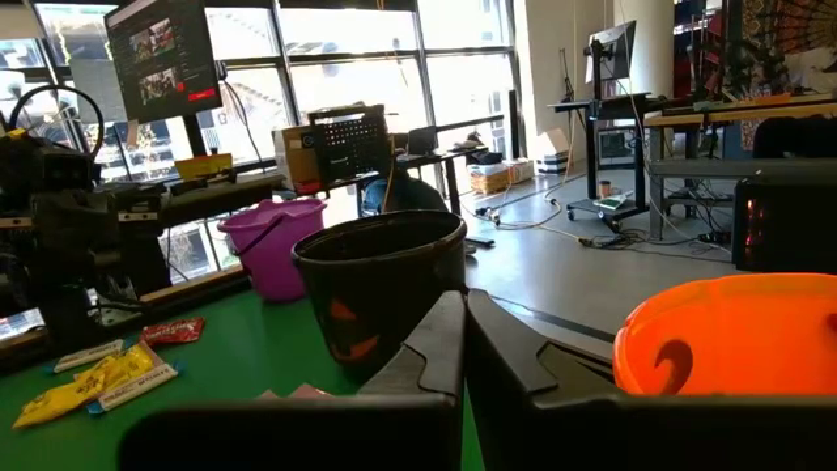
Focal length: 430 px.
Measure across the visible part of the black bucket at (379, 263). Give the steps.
Real span ≈ 14.9 cm
Edge pixels: (316, 314), (463, 256)
Span in the image = √((463 - 316)² + (314 - 256)²) = 158 px
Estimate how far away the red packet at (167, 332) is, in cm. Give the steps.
Real span ≈ 8.7 cm
Edge pixels: (140, 336), (202, 329)
Span in the image = √((202 - 140)² + (336 - 329)²) = 62 px
Distance = focal length × real span / span in the image = 430 × 8.7 / 62 = 60.3 cm
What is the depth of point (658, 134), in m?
2.90
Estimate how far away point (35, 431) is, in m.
0.42
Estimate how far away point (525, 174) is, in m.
5.18
